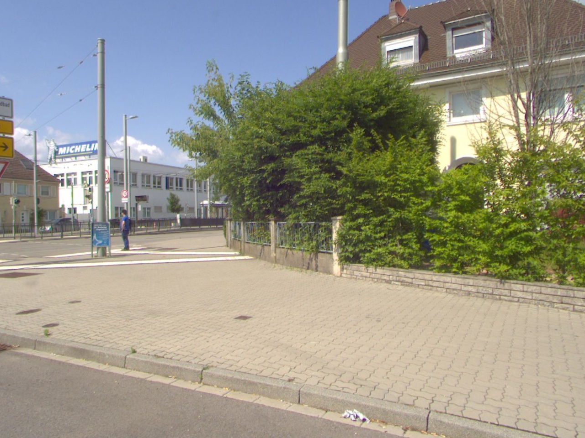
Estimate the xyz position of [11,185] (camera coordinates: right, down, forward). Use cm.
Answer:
(-3172, -369, 4832)

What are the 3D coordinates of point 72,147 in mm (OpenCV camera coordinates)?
(-33360, -10489, 65741)

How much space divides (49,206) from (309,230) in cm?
5163

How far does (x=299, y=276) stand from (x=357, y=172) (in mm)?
2565

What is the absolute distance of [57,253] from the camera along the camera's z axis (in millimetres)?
18326

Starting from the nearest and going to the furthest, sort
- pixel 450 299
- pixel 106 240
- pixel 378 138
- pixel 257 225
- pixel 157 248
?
pixel 450 299 < pixel 378 138 < pixel 257 225 < pixel 106 240 < pixel 157 248

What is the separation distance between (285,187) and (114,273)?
16.5 feet

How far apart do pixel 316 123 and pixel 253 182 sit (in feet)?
11.4

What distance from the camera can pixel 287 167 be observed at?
1101 centimetres

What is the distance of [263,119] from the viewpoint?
1144cm

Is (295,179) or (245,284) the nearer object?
(245,284)

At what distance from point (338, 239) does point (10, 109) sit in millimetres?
11082

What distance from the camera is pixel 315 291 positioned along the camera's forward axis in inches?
318

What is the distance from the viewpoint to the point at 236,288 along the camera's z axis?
8.56m

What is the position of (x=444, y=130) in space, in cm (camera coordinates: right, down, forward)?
(570, -320, 1744)

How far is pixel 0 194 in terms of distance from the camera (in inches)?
1855

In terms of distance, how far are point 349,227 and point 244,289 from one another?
8.41ft

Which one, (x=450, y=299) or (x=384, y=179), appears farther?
(x=384, y=179)

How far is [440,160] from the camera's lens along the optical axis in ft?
57.4

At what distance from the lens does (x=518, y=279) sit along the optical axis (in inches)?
268

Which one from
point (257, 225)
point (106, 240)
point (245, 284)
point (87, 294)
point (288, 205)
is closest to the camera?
point (87, 294)

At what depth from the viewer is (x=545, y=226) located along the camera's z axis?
6.58 metres
